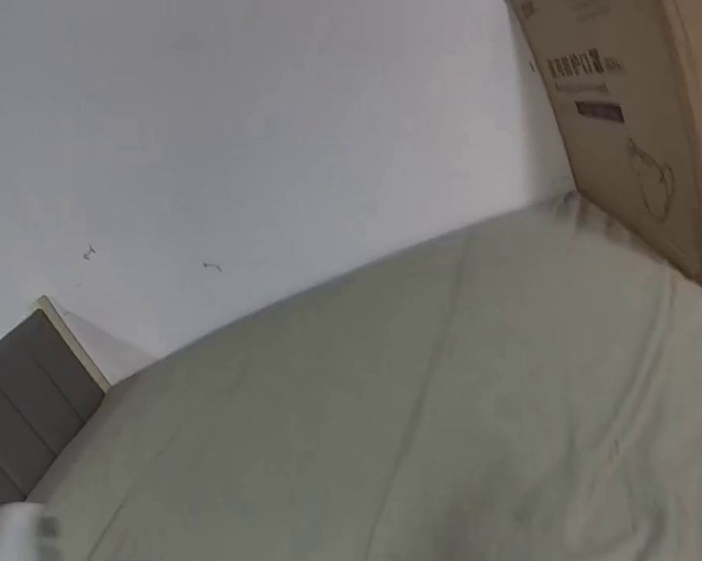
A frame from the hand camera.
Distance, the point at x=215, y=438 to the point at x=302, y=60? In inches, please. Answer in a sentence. As the crow flies, the point at x=215, y=438 to the point at x=302, y=60 is 32.9 in.
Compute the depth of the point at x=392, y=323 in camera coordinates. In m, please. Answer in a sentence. The range from the camera to the point at x=392, y=323 is 0.755 m.
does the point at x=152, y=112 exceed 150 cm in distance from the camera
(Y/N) N
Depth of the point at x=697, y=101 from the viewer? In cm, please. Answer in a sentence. The estimated depth of the point at x=697, y=101 from the camera is 39.1 cm.
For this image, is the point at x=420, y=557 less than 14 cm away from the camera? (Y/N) N
